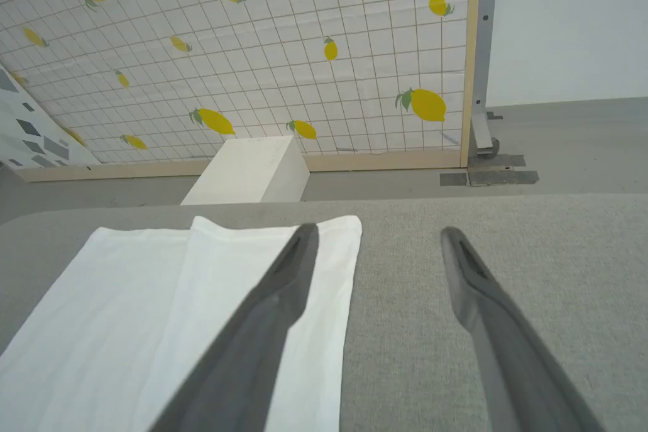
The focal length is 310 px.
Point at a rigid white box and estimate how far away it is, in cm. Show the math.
Position in the image: (248, 170)
Opposite edges: (203, 171), (307, 168)
Apparent size = sqrt((307 - 203)**2 + (171 - 168)**2) = 104 px
Real size ~ 28.3 cm
Distance = focal length * real size / apparent size = 310 * 28.3 / 104 = 84.4 cm
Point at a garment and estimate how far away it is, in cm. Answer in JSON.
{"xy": [154, 307], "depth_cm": 28.6}
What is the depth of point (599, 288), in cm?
23.2
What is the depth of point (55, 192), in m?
1.22
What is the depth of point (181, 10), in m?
0.66
